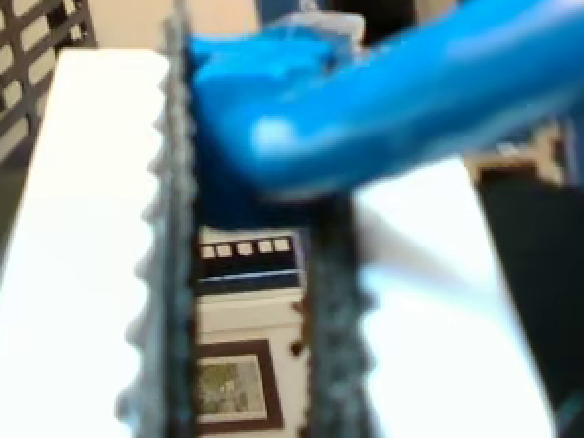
1. Tell me the distance between the camera and the spot at pixel (x=50, y=73). Give it in metres. Format: JSON
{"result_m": 0.537}
2. Please tell me the depth of the spot at pixel (x=398, y=277) as seen from the camera. Give it in metres. Format: JSON
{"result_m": 0.084}
3. Please report the distance between the lens and the spot at pixel (x=490, y=362). Give it in metres. Format: JSON
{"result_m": 0.077}
4. Quick one: depth of the spot at pixel (x=44, y=317) in metres? Format: JSON
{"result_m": 0.080}
